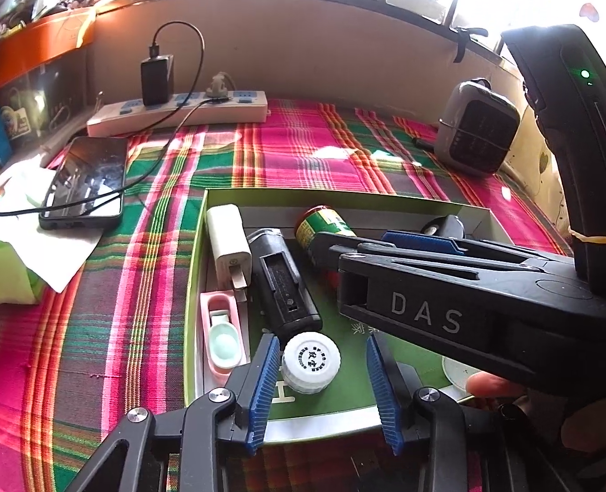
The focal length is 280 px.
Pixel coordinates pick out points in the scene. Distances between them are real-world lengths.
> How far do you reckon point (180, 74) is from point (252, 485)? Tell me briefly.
Point (180, 74) and point (252, 485) are 55.5 cm apart.
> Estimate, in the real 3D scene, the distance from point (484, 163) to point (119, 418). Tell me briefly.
Point (484, 163) and point (119, 418) are 47.6 cm apart.
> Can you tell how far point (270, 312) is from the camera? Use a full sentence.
Relative to the camera, point (270, 312) sits at a depth of 14.0 cm.
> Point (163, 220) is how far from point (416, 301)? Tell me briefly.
Going straight from point (416, 301) to point (163, 220) covers 18.9 cm.
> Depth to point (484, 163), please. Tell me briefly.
Point (484, 163) appears at a camera distance of 33.5 cm.
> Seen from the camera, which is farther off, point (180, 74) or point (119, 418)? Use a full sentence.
Out of point (180, 74) and point (119, 418), the one further from the camera is point (180, 74).
